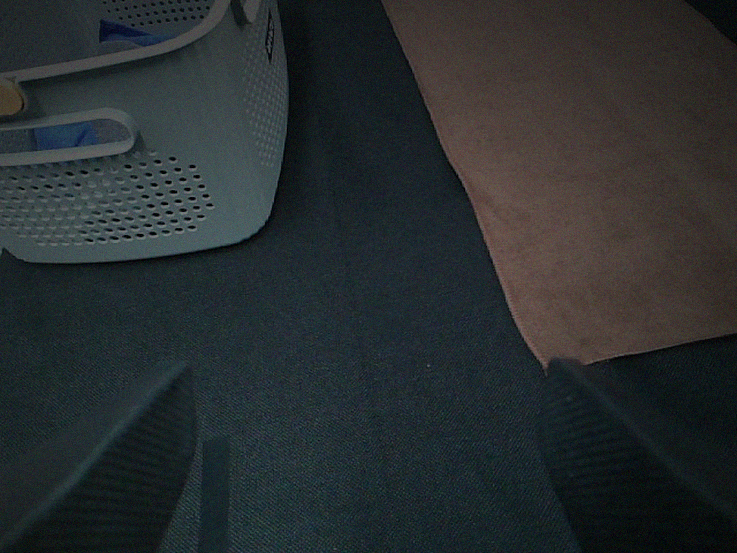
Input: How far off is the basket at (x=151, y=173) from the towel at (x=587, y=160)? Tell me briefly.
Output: roughly 0.366m
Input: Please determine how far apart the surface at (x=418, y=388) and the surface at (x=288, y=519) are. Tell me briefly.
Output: About 0.115m apart.
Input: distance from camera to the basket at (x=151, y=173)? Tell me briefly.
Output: Depth: 0.407m.
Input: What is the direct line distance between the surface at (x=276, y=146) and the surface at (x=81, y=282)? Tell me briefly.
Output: 0.202m
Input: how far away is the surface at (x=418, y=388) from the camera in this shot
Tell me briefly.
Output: About 0.387m.
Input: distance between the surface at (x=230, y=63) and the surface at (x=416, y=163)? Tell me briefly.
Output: 0.207m or so.
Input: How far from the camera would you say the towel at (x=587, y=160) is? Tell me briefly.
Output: Roughly 0.510m from the viewpoint.
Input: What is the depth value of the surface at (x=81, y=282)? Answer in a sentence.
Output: Its depth is about 0.480m.
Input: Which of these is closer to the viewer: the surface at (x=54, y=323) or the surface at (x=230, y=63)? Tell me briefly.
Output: Looks like the surface at (x=230, y=63).
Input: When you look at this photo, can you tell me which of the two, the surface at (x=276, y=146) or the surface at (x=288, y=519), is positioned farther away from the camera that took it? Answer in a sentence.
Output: The surface at (x=276, y=146) is farther.
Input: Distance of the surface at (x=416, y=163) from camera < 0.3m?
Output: no
